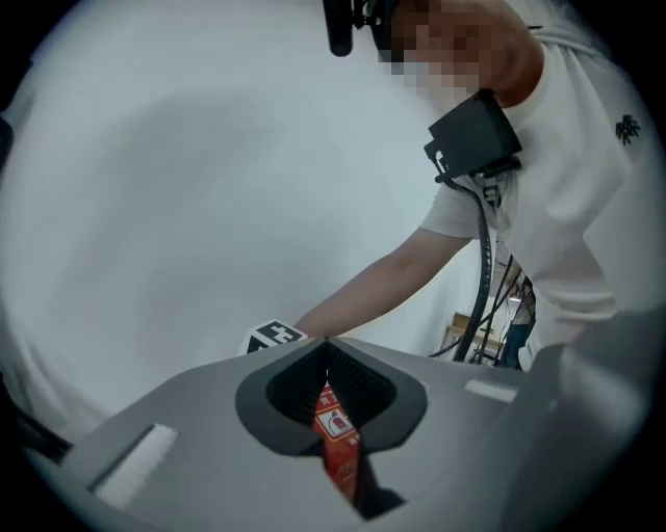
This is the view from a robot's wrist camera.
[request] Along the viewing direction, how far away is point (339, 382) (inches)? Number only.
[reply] 3.6
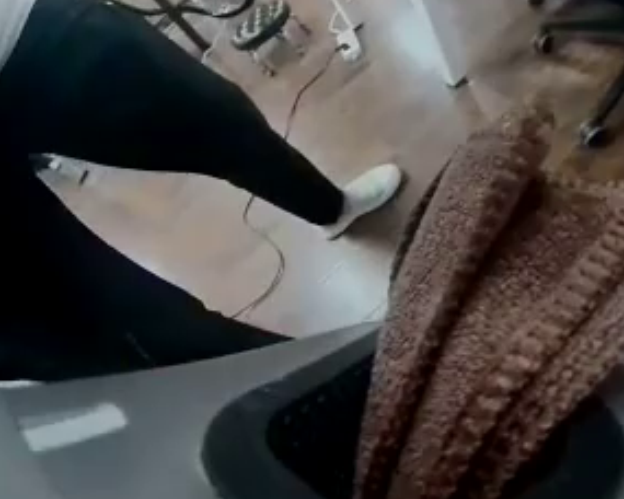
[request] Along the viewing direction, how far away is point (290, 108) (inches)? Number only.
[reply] 49.0
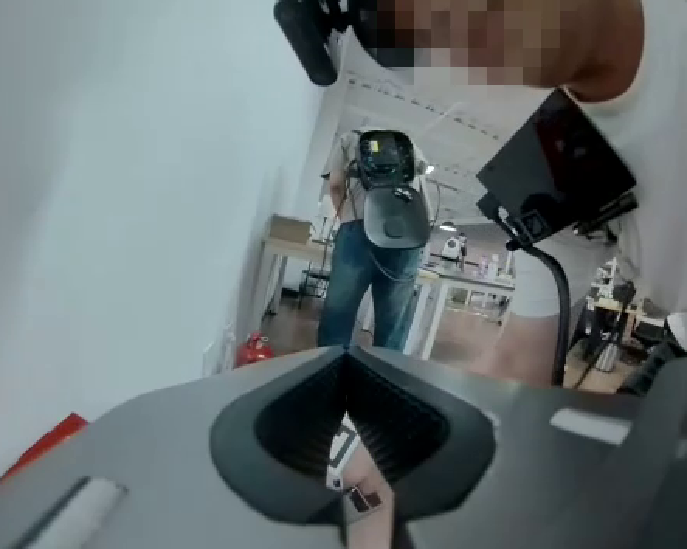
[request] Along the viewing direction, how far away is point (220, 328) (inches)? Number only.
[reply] 30.1
